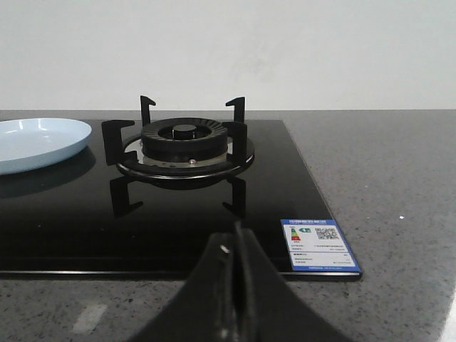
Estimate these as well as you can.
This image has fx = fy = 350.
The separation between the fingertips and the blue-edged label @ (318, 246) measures 16.4 centimeters.
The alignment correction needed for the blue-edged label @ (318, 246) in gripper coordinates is 6.6 centimeters to the right and 8.0 centimeters down.
